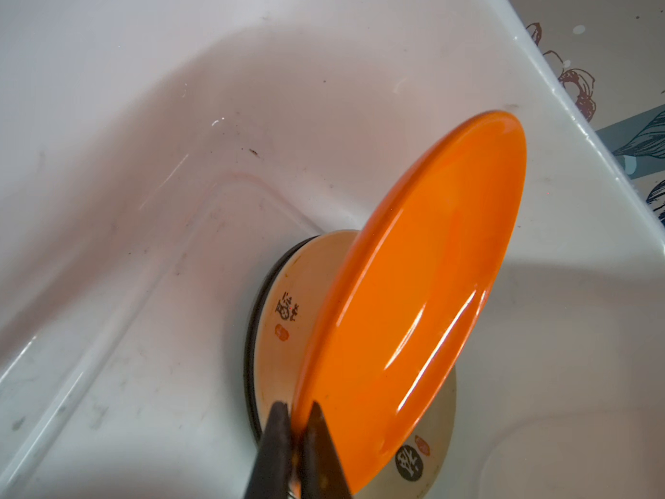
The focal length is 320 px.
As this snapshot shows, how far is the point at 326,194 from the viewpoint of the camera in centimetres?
24.5

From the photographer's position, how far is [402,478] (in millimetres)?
206

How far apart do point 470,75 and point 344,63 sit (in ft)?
0.205

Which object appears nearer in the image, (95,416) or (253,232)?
(95,416)

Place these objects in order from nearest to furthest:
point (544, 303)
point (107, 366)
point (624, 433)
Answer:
point (107, 366) → point (624, 433) → point (544, 303)

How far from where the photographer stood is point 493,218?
0.545 ft

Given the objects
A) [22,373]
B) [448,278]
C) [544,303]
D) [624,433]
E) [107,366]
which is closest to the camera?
[22,373]

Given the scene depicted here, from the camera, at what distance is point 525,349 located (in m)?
0.253

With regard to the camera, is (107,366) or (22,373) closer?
(22,373)

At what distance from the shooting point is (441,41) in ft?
0.506

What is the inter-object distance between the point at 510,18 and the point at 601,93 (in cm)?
42.8

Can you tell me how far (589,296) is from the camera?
237 mm

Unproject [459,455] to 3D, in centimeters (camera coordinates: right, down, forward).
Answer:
(8.6, 13.4, 24.8)

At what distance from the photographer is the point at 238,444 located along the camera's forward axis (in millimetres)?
169

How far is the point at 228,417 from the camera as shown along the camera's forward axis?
6.69 inches

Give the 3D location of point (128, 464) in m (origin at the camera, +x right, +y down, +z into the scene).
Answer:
(-0.090, 0.088, 0.137)

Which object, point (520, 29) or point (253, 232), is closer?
point (520, 29)

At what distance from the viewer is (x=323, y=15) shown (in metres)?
0.155

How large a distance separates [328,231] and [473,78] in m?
0.125

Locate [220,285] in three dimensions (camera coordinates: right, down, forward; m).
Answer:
(-0.066, 0.019, 0.183)

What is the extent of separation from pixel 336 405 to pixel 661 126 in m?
0.561

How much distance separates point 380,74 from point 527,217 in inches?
5.02

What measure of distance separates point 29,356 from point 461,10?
22.6 cm
